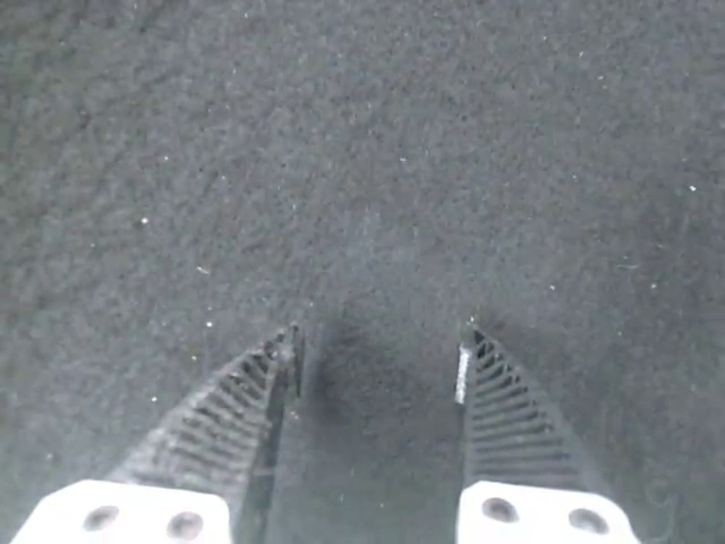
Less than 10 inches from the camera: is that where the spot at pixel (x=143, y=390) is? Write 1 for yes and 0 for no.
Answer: 1
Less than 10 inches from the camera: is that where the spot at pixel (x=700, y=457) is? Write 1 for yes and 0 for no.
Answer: 1
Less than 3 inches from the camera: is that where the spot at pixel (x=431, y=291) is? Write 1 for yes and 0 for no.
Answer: 0
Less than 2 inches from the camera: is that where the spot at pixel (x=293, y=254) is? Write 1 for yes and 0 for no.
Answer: 0
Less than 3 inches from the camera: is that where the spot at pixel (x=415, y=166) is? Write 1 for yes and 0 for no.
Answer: 0
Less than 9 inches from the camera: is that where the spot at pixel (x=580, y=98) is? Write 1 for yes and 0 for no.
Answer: 1
